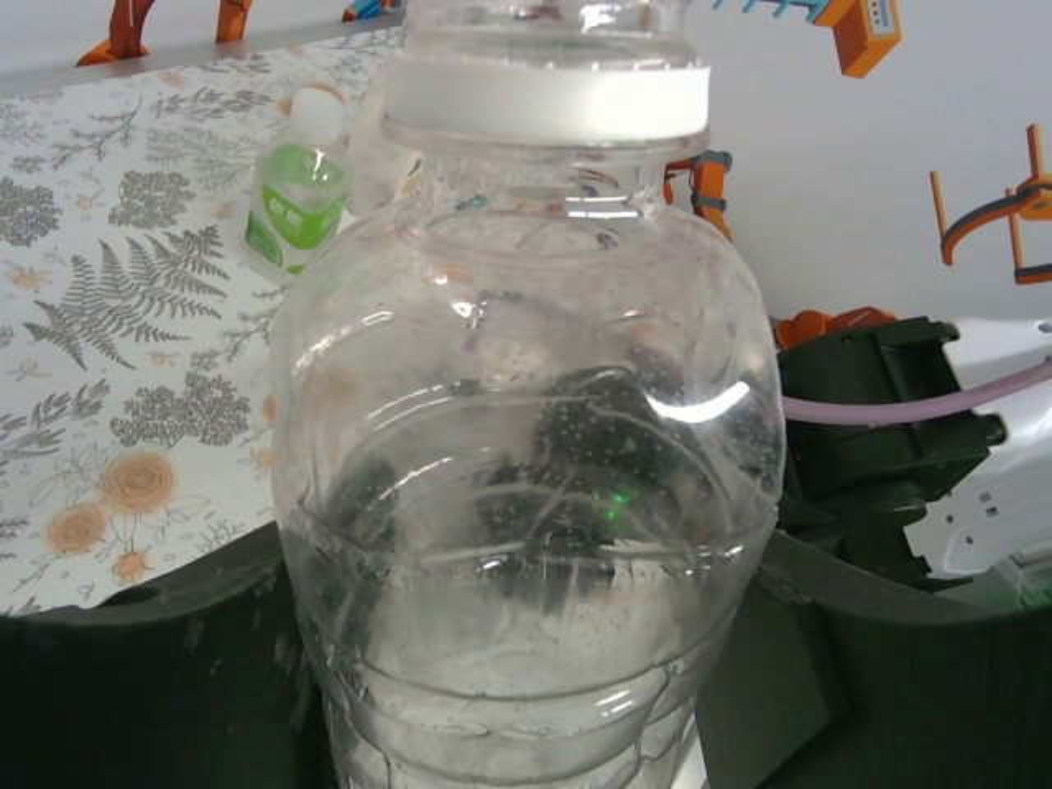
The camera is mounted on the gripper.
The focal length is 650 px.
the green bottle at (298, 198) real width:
6.4 cm
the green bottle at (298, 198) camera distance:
44.5 cm
